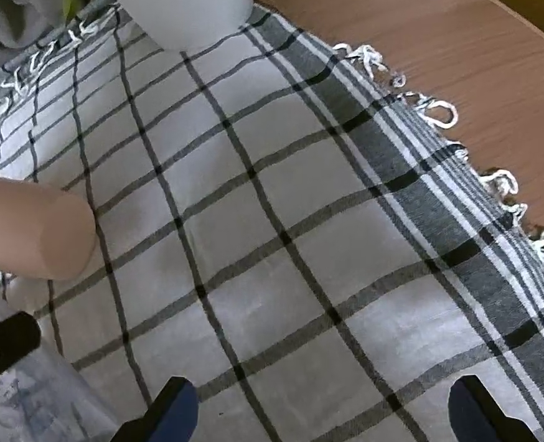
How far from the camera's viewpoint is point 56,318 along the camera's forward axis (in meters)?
0.240

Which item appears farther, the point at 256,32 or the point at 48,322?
the point at 256,32

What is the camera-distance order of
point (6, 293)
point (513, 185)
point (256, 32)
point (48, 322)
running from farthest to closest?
point (256, 32), point (6, 293), point (48, 322), point (513, 185)

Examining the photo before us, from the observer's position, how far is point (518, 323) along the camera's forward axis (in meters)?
0.160

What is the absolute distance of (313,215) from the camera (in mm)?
220

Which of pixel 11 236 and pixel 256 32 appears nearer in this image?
pixel 11 236

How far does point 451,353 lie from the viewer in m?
0.165

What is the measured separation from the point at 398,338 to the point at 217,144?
0.581ft

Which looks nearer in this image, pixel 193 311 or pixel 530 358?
pixel 530 358

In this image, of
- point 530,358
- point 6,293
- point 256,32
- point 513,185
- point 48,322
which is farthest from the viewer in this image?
point 256,32

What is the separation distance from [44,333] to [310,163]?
22.3 centimetres

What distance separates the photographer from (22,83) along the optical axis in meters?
0.406

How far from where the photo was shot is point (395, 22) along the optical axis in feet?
0.979

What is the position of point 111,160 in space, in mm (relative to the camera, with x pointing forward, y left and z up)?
(294, 132, 52)

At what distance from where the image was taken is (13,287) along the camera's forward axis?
267 mm

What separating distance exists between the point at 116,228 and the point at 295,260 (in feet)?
0.446

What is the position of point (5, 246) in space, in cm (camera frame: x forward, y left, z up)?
(21.7, 18.4, -0.9)

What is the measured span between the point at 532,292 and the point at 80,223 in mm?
281

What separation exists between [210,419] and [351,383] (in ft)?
0.255

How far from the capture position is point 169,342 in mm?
209

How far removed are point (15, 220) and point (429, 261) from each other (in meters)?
0.258

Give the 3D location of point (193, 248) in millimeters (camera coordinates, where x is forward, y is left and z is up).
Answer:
(232, 48, -16)

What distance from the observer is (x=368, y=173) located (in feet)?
0.733
